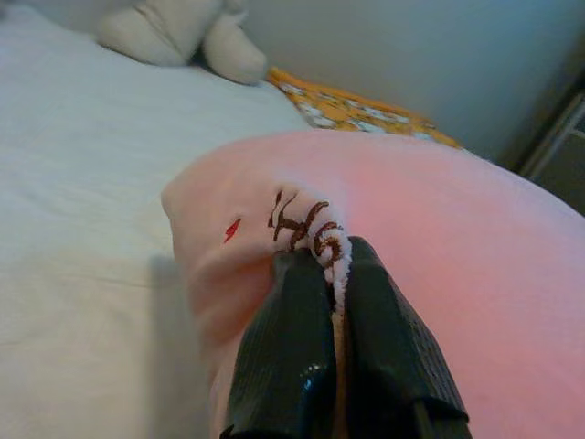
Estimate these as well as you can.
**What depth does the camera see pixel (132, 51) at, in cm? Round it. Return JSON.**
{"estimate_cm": 98}

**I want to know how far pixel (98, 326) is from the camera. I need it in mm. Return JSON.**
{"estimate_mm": 316}

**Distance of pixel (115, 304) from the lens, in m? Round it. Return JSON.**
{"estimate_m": 0.34}

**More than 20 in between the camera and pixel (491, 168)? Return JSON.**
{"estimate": false}

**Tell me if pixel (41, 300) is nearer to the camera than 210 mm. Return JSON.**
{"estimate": false}

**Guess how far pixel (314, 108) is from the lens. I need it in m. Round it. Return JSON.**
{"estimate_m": 1.16}

